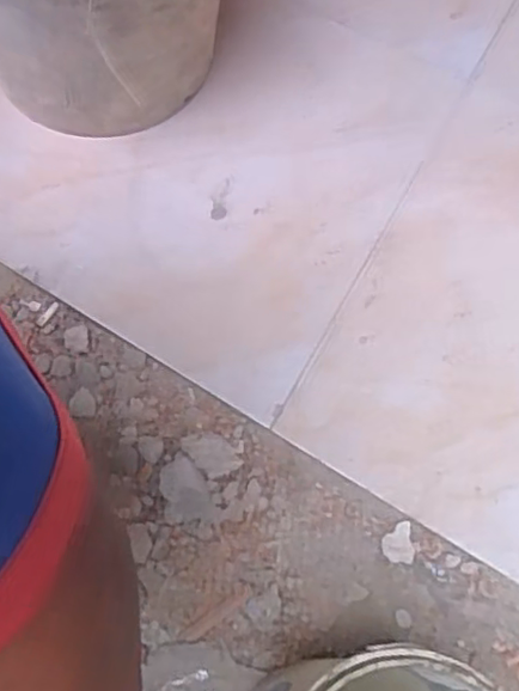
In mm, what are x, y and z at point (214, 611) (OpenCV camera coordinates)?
(-40, 217, 639)

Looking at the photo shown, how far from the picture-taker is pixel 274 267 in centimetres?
74.9

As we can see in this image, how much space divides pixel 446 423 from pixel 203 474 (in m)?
0.232

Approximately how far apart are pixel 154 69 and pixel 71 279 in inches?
9.11

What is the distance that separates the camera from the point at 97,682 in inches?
9.70

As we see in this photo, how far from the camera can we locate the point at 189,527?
0.658 m

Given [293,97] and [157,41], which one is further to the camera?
[293,97]

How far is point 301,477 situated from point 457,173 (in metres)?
0.370

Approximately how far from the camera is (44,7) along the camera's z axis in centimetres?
57.0

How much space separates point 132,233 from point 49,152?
0.458 feet

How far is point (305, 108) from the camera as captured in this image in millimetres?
792

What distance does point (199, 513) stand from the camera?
2.172 ft

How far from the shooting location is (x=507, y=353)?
2.411 ft

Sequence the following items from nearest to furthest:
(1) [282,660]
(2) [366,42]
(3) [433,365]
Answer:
(1) [282,660] < (3) [433,365] < (2) [366,42]

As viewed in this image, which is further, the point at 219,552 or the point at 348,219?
the point at 348,219

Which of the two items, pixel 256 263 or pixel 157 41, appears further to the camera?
pixel 256 263

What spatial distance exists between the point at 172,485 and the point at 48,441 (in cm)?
44.5

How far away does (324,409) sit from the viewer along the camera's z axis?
70.9 centimetres

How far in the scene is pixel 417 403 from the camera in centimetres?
71.5

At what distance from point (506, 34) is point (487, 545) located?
22.83 inches

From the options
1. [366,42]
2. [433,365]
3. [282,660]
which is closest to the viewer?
[282,660]

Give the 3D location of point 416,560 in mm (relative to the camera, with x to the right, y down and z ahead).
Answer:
(132, 180, 670)

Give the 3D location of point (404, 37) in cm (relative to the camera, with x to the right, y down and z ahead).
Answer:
(17.8, -37.5, 84.5)
